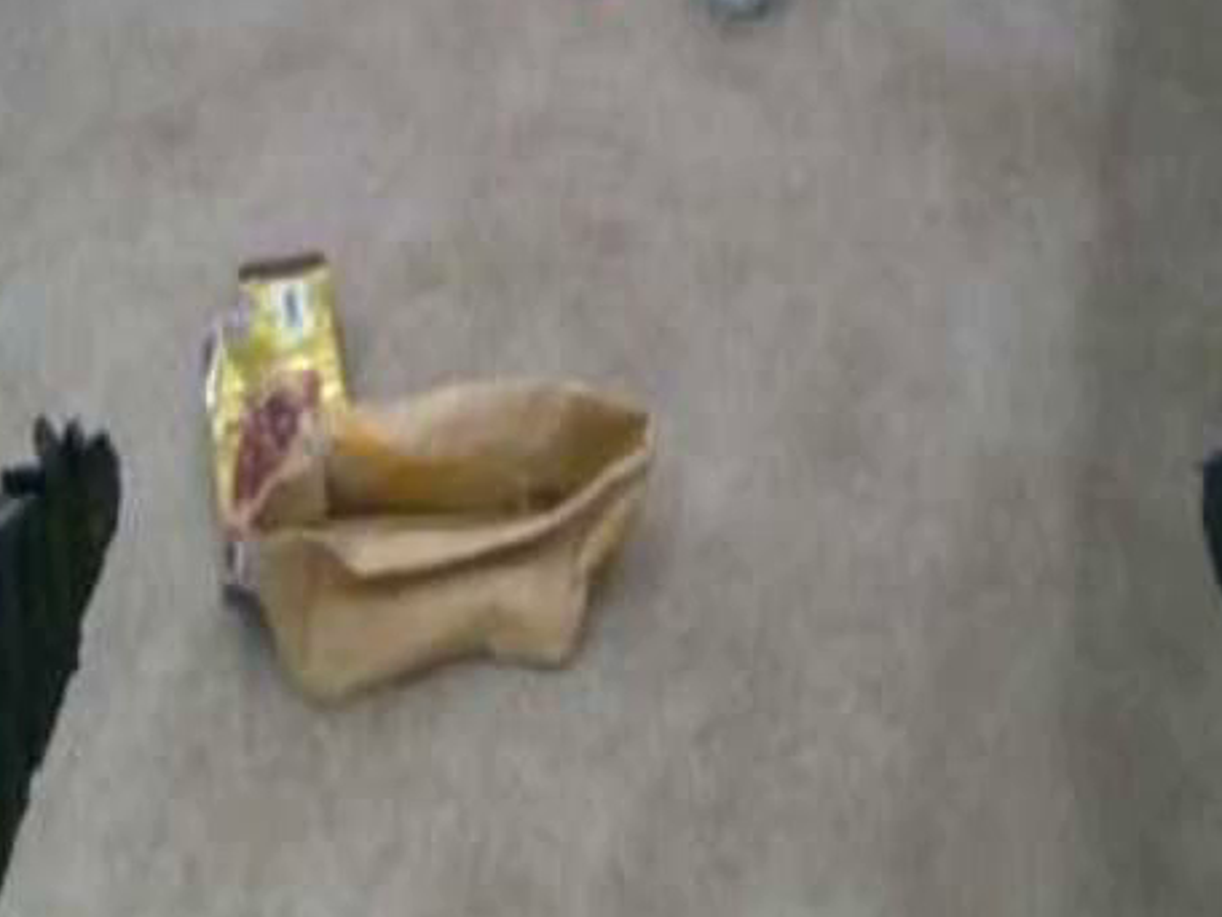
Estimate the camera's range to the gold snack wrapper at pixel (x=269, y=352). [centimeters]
around 70.9 cm
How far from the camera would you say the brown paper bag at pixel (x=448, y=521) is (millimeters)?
around 595 mm
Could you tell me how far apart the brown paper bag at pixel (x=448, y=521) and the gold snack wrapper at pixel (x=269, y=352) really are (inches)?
around 6.7 in
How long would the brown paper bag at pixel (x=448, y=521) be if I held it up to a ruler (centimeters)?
around 17.6 cm
